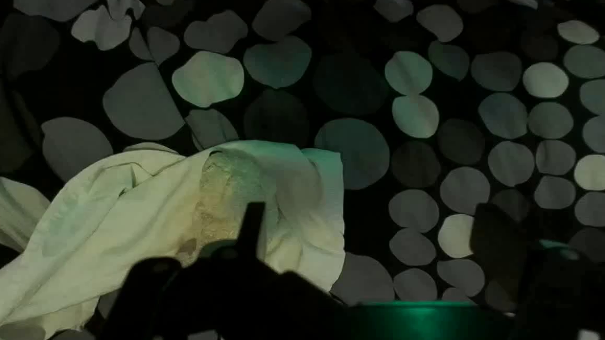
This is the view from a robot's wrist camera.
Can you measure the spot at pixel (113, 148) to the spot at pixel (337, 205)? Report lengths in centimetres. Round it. roughly 27cm
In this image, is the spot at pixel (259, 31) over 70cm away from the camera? No.
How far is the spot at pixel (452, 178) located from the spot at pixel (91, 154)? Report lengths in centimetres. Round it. About 41cm.
